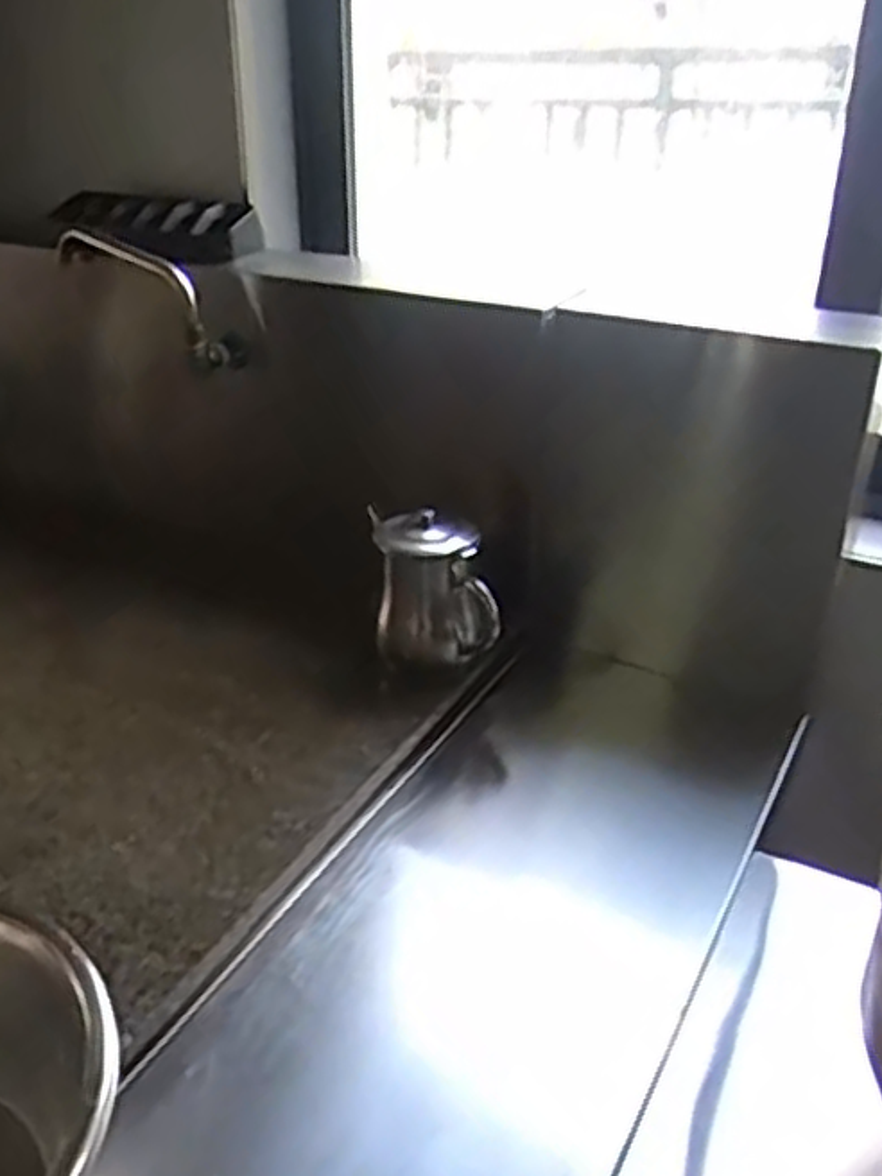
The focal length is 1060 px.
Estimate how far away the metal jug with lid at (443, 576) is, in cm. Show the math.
Endpoints: (430, 508), (430, 666)
True size ≈ 15.9 cm
Size in pixels = 666 − 508 = 158 px
Depth = focal length × true size ÷ size in pixels = 1060 × 15.9 ÷ 158 = 106.7 cm
